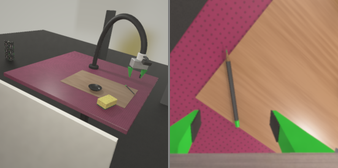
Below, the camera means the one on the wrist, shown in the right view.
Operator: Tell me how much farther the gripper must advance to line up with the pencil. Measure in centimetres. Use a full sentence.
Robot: Along the gripper's pointing direction, the pencil lies ahead of the fingertips by 10.2 cm.
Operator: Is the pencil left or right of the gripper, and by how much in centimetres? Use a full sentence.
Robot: The left-right offset of the pencil with respect to the end effector is 0.7 cm left.
